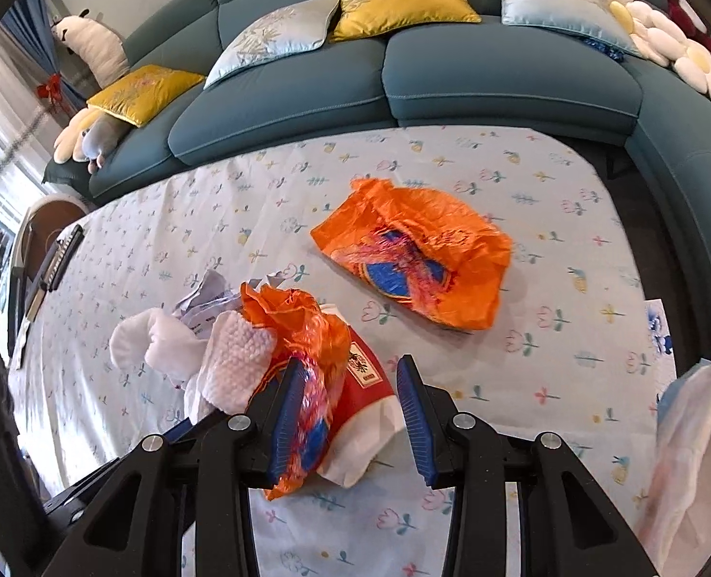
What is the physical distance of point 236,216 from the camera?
0.30 metres

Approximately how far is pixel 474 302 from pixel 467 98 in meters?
0.61

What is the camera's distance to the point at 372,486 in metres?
0.15

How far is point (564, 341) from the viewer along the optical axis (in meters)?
0.16

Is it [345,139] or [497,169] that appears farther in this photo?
[345,139]

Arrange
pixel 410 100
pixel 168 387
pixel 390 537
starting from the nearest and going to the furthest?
pixel 390 537 → pixel 168 387 → pixel 410 100

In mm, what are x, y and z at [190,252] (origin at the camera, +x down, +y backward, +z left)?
(-41, -293, 183)

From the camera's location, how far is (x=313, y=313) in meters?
0.14

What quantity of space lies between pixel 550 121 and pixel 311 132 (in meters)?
0.63

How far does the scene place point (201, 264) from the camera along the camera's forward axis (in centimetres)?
27.7

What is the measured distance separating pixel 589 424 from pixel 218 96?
40.83 inches

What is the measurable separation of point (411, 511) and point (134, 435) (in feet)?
0.84

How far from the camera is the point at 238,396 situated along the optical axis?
0.448 ft

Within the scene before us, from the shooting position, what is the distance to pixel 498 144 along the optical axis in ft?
0.82

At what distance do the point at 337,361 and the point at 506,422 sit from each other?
0.11m

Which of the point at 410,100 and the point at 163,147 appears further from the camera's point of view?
the point at 163,147

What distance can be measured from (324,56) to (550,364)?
81.6 centimetres

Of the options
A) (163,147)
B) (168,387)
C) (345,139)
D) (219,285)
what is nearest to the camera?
(219,285)

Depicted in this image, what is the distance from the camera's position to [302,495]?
15.5 centimetres

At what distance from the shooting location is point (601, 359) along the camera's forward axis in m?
0.14

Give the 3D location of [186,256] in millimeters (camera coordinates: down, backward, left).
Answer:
(-36, -291, 186)

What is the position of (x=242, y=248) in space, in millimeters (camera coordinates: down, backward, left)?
(-39, -270, 108)

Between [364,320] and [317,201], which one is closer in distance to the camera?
[364,320]
